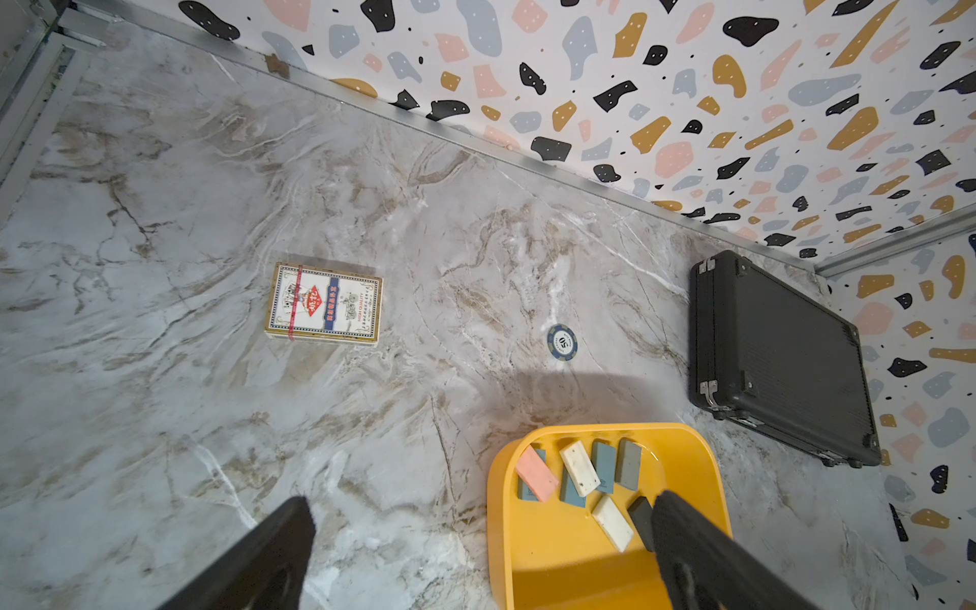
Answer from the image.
(1) Using the camera axes x right, y up, z backward, what are the x, y, z coordinates of the round chip in cm?
Solution: (9.1, -2.2, -39.6)
